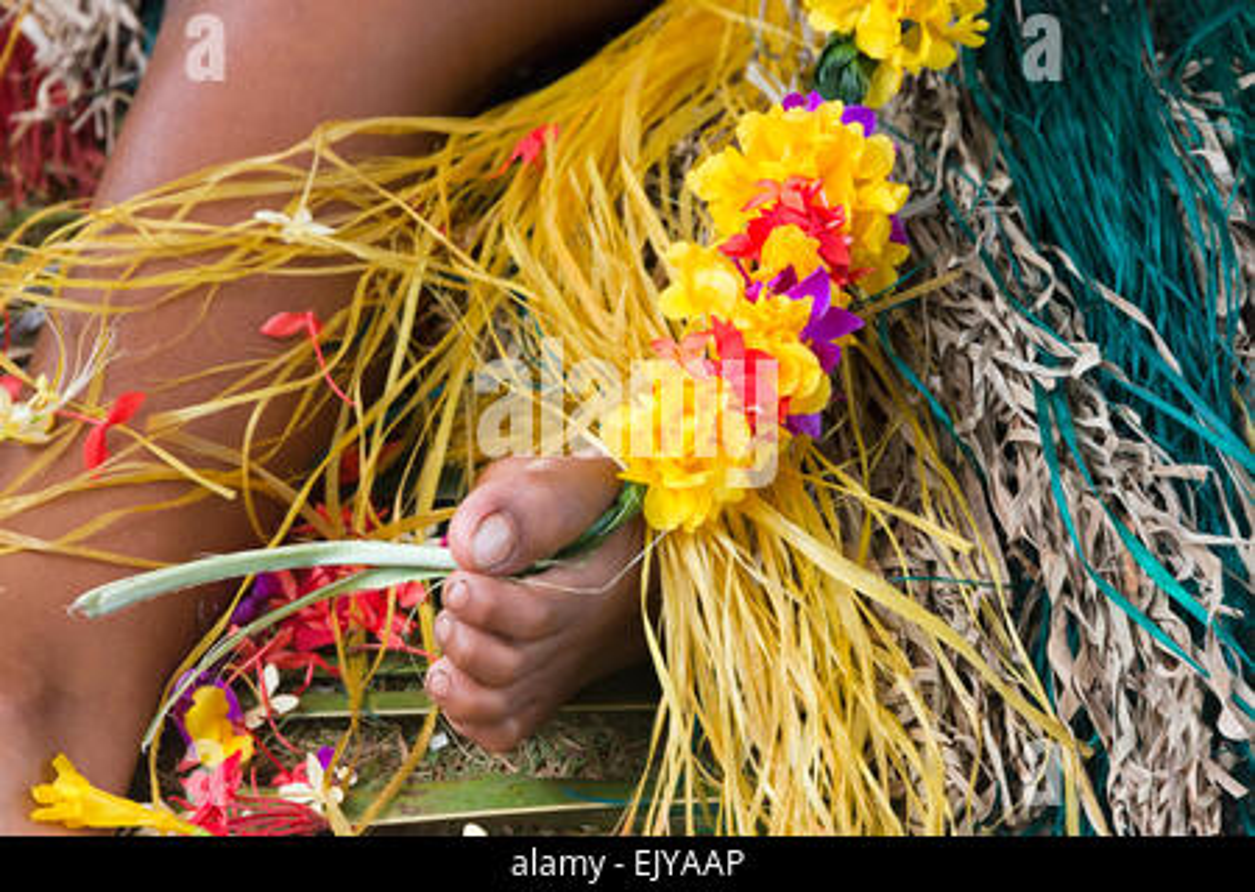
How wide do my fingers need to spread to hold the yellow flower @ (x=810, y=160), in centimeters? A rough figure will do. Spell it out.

Six centimetres.

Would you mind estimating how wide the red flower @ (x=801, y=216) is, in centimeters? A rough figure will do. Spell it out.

Four centimetres.

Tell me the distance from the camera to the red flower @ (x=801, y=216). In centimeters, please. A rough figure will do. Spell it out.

Fifty-nine centimetres.

